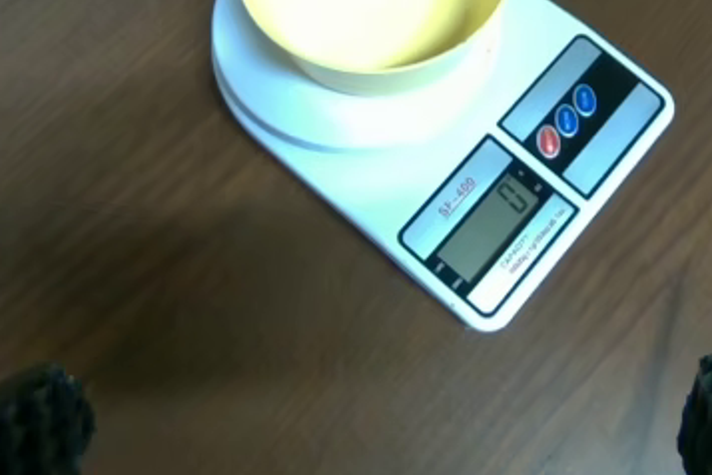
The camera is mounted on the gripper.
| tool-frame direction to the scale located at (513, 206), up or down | down |
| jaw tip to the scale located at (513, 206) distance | 0.211m |
